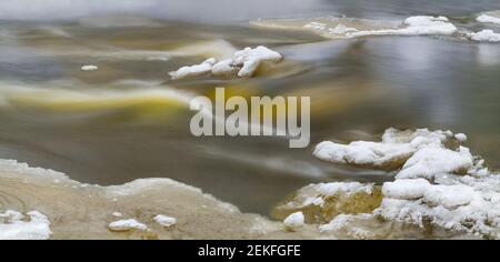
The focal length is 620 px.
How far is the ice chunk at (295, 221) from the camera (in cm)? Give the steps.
Edge pixels: (283, 223), (304, 217)
Actual size ≈ 16.7 cm
Size in the image = √((304 - 283)² + (223 - 217)²) = 22 px
Distance = focal length · actual size / size in the image = 620 · 16.7 / 22 = 470.6 cm
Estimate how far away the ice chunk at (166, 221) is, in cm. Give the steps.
Edge pixels: (153, 217), (176, 223)
Actual size ≈ 17.2 cm
Size in the image = √((176 - 153)² + (223 - 217)²) = 24 px
Distance = focal length · actual size / size in the image = 620 · 17.2 / 24 = 444.3 cm
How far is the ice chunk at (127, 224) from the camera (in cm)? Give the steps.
Edge pixels: (107, 226), (146, 225)
Actual size ≈ 27.6 cm
Size in the image = √((146 - 107)² + (226 - 225)²) = 39 px
Distance = focal length · actual size / size in the image = 620 · 27.6 / 39 = 438.8 cm
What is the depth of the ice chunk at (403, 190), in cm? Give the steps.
Edge pixels: (381, 187), (430, 185)
Actual size ≈ 37.3 cm
Size in the image = √((430 - 381)² + (187 - 185)²) = 49 px
Distance = focal length · actual size / size in the image = 620 · 37.3 / 49 = 472.0 cm
